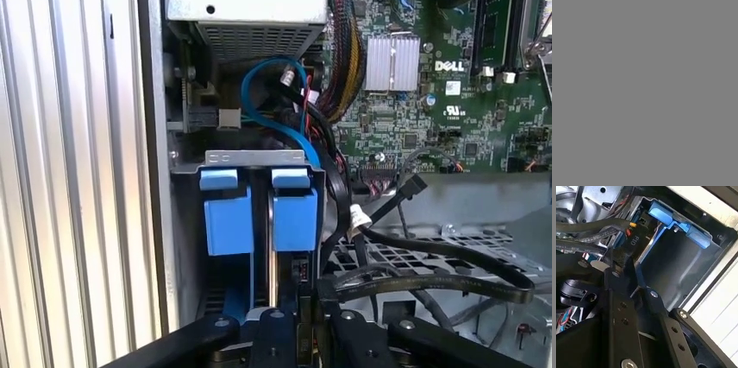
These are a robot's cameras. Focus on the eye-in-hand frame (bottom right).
[request] what is distance of pixel x=610, y=335 to the camera
Give it in cm.
[reply] 7.2 cm from the camera.
[request] ok so pixel x=573, y=246 and pixel x=597, y=283, which one is further away from the camera in this shot
[reply] The more distant is pixel x=573, y=246.
[request] I'd like to know which is nearer the camera: pixel x=637, y=339 or pixel x=611, y=192.
[reply] Pixel x=637, y=339.
[request] distance from camera to pixel x=627, y=361 (cm)?
[reply] Somewhere near 6.6 cm.
[request] Find the distance between pixel x=609, y=213 and the camera. Give it in cm.
[reply] It's roughly 20.1 cm from the lens.
